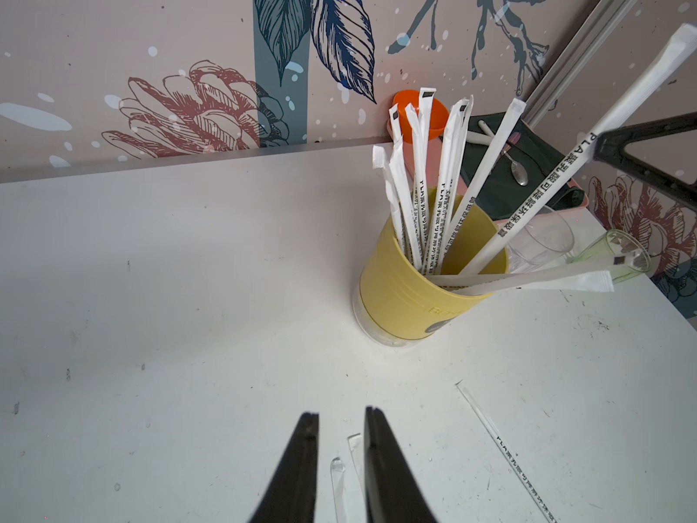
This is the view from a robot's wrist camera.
The forward distance from the fingertips along the tool axis to the yellow cup seen at (405,294) is 0.158 meters.
The left-right offset of the yellow cup seen at (405,294) with respect to the end effector is 0.056 meters right.
